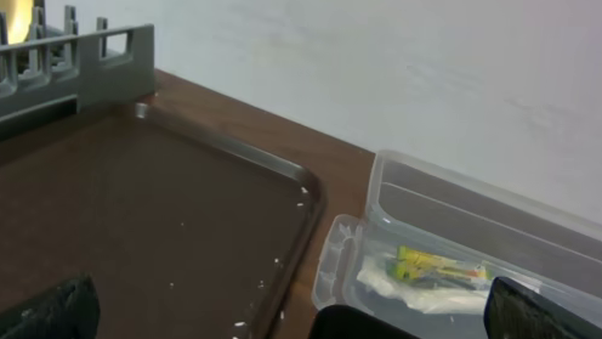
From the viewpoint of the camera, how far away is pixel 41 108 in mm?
397

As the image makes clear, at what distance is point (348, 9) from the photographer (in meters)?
0.55

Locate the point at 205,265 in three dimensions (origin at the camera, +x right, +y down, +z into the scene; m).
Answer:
(-0.079, 0.079, 0.324)

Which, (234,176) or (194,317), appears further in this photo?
(234,176)

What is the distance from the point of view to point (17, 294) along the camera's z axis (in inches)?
10.00

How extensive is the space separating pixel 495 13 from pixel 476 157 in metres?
0.20

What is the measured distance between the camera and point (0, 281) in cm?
25.8

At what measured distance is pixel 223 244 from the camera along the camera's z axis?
1.153ft

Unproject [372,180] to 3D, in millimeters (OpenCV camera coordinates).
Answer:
(58, 9, 325)

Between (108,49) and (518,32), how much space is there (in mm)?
523

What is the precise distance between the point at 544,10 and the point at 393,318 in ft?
1.39

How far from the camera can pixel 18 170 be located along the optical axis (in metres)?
0.35

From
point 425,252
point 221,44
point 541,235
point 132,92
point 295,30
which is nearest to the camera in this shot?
point 425,252

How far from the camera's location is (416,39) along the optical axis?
0.54 meters

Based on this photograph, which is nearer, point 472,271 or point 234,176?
point 472,271

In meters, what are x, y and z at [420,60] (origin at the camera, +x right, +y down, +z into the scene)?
(0.166, -0.152, 0.551)

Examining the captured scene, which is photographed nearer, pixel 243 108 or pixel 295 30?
pixel 295 30

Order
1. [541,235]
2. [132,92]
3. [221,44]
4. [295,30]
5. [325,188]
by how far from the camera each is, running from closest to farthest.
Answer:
1. [541,235]
2. [325,188]
3. [132,92]
4. [295,30]
5. [221,44]

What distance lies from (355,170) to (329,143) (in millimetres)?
72

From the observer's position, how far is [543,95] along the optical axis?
0.53m

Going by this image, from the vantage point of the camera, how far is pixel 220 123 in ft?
1.84

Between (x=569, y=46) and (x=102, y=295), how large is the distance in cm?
57.9

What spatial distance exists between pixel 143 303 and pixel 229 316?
0.205ft
